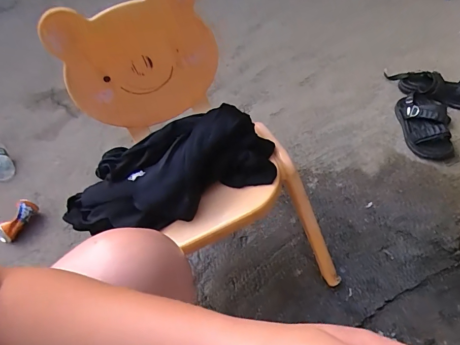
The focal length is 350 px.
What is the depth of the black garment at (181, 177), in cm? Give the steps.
Endpoints: (64, 221), (257, 133)
True size ≈ 35.0 cm
Size in pixels = √((257 - 64)² + (221 - 133)²) = 212 px
Distance = focal length · true size / size in pixels = 350 · 35.0 / 212 = 57.8 cm
